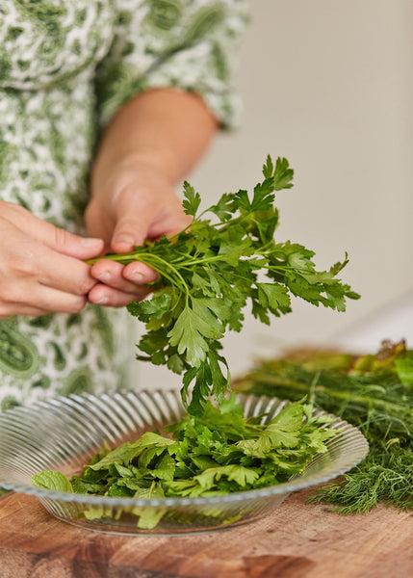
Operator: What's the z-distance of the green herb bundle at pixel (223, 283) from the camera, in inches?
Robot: 29.5
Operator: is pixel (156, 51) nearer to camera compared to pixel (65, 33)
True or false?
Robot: False
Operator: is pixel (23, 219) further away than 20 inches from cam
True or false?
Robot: True
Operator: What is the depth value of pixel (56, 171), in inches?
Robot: 38.1
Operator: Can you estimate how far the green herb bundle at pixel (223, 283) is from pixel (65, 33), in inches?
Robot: 11.0
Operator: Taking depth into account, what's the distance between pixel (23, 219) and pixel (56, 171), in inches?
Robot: 6.7
